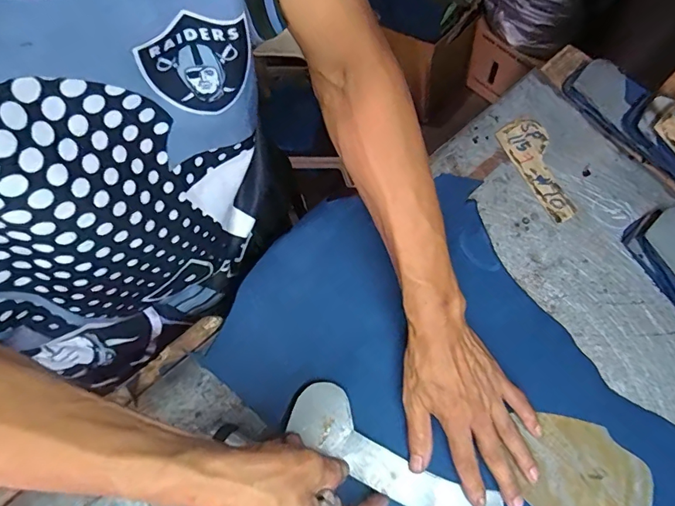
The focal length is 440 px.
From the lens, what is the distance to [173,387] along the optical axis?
1.444ft

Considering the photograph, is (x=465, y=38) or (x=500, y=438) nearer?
(x=500, y=438)

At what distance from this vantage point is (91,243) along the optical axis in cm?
28.8

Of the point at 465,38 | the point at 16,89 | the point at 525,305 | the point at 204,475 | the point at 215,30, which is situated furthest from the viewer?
the point at 465,38

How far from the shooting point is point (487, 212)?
0.47 meters

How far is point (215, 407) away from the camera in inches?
17.04

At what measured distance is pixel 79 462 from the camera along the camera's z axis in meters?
0.30

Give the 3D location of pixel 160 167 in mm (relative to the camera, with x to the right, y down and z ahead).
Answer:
(-118, -59, 313)

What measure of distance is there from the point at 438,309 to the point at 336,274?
0.381 feet

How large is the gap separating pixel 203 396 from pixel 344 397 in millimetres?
130

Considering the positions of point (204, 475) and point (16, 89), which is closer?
point (16, 89)

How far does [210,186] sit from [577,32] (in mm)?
1190

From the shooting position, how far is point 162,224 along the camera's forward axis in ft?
1.08

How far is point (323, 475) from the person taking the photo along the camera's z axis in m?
0.35

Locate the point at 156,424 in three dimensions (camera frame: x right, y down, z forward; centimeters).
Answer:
(-12.3, 11.7, 33.3)

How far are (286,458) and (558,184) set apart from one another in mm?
392

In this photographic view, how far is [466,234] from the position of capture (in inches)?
18.20

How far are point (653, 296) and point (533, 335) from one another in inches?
5.54

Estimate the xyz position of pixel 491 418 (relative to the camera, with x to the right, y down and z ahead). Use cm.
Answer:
(13.9, 14.6, 39.2)

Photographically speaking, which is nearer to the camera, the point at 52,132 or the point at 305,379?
the point at 52,132

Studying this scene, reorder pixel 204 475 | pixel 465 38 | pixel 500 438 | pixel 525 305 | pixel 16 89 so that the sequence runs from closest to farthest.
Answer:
pixel 16 89 → pixel 204 475 → pixel 500 438 → pixel 525 305 → pixel 465 38

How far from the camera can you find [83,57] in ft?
0.74

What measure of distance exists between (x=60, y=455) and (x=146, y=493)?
0.06 meters
